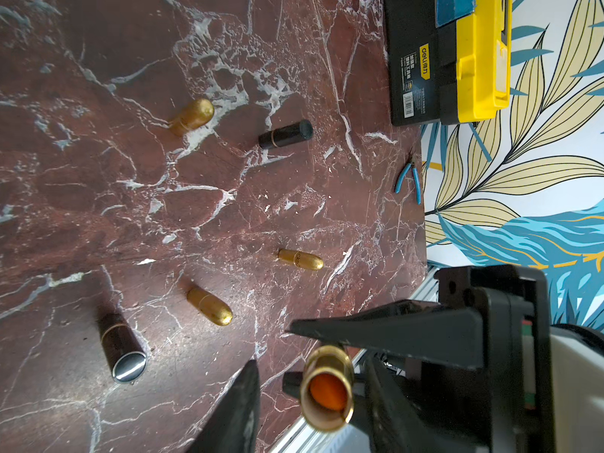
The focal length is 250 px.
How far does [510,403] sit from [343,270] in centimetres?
35.7

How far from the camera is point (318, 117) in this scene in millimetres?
386

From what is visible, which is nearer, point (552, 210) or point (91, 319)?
point (91, 319)

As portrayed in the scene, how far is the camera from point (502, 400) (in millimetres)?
92

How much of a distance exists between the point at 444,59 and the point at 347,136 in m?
0.205

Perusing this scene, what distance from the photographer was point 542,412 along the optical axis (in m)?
0.092

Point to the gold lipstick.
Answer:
(327, 392)

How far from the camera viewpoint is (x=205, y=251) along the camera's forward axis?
0.925 ft

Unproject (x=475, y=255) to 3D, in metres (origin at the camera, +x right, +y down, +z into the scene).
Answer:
(0.472, 0.072, 0.670)

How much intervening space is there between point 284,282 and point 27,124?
0.282 m

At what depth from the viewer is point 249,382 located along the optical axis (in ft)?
0.268

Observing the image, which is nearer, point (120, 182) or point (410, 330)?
point (410, 330)

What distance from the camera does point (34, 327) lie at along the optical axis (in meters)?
0.199

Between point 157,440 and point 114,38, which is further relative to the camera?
point 157,440

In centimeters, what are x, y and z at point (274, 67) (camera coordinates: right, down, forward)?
(-3.5, -19.2, 32.7)

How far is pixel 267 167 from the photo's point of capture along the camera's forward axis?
0.329 metres

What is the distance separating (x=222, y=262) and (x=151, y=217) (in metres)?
0.086

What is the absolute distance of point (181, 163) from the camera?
26.0 centimetres
